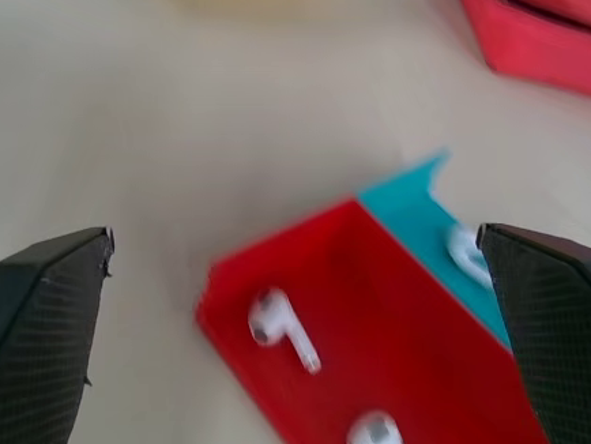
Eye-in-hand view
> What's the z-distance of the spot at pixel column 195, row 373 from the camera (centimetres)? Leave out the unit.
19.9
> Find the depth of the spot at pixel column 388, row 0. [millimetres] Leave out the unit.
475
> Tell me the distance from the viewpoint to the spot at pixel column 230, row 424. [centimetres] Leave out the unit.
19.0
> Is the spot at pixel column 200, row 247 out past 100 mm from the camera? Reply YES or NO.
YES
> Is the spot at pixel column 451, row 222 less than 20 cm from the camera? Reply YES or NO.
NO
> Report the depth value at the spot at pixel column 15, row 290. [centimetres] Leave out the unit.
6.8
